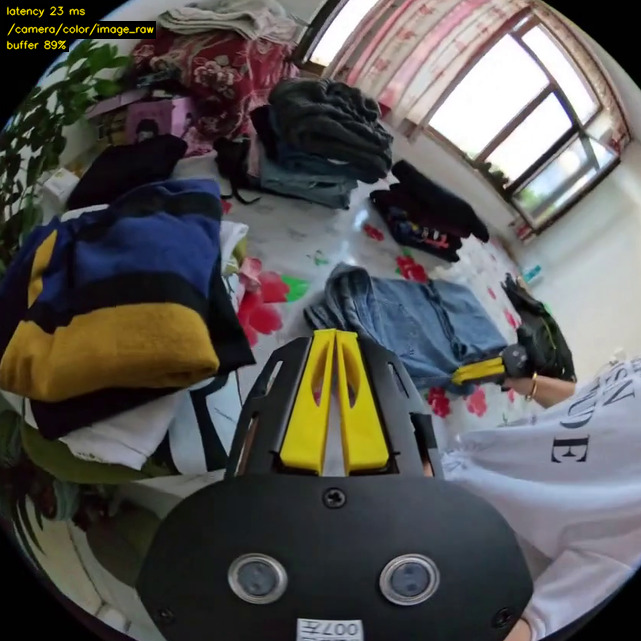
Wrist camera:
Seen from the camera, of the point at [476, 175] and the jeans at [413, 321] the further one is the point at [476, 175].
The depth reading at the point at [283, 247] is 44.8 cm.
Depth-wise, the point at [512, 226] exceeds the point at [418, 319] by 115.9 cm.
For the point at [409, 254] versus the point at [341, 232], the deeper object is the point at [409, 254].
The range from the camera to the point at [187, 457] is 13.6 cm.
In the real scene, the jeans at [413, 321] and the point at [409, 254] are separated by 30.9 cm, point to point.
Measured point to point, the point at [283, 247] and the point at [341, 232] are 19.7 cm apart.
